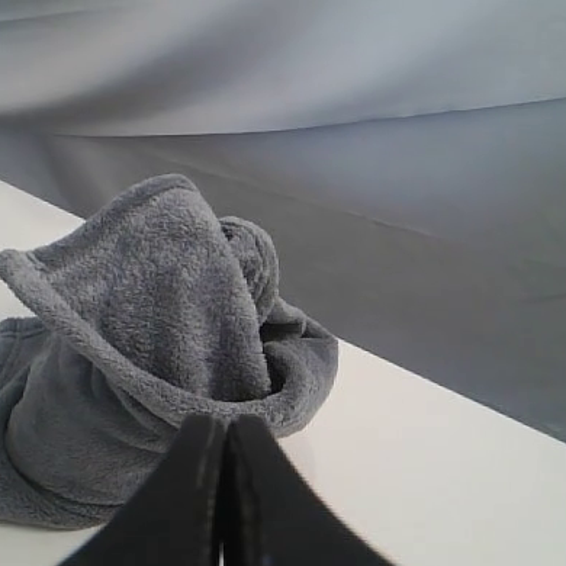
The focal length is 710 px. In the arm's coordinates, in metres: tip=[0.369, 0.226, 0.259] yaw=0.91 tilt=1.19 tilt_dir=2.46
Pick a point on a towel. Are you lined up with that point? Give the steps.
Towel: at (137, 350)
Spot straight below the gripper: below the image
Error right in the image ≈ -0.030 m
Error up in the image ≈ 0.196 m
Image right, in the arm's axes = (cos(yaw), sin(yaw)) = (cos(0.91), sin(0.91)) = (0.614, 0.790)
Image up, in the arm's axes = (-sin(yaw), cos(yaw)) = (-0.790, 0.614)
Move = error right × image right + error up × image up = -0.030 × (0.614, 0.790) + 0.196 × (-0.790, 0.614) = (-0.173, 0.097) m
Target = tip + move = (0.369, 0.226) + (-0.173, 0.097) = (0.196, 0.323) m
Distance to move = √((-0.173)² + 0.097²) = 0.198 m
Lined up (within 0.02 m)? 0.198 ≥ 0.02, so no
